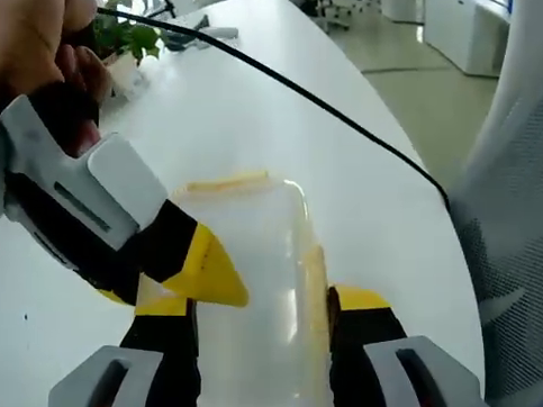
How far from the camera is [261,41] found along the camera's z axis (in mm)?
500

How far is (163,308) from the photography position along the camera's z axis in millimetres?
83

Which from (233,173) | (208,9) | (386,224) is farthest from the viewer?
(208,9)

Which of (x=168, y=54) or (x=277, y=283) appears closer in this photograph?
(x=277, y=283)

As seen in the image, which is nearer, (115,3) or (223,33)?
(115,3)

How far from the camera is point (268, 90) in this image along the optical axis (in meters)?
0.354

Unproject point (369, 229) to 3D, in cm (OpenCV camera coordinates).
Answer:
(8.9, 2.5, 20.4)

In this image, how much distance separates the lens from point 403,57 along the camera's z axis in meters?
1.800

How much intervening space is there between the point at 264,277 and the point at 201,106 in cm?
30.7

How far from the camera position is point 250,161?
0.907 feet

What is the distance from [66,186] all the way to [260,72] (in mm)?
421

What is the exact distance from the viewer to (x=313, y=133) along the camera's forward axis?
0.926ft

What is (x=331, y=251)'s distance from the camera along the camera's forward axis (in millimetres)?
202

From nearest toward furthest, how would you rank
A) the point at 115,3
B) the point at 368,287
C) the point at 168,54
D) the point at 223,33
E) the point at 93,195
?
the point at 93,195
the point at 368,287
the point at 115,3
the point at 223,33
the point at 168,54

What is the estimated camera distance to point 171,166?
30.0 centimetres

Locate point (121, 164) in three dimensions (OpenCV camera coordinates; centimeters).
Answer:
(-4.7, -1.1, 6.3)

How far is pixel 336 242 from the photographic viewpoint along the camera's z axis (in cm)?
20.5

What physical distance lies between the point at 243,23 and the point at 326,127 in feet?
2.167

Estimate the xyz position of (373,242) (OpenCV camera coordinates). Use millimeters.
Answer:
(91, 36, 198)

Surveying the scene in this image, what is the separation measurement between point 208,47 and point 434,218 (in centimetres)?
67.0

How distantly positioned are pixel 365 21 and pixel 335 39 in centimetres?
97.2

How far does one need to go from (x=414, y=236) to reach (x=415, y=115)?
161.8cm

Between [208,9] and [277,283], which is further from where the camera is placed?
[208,9]
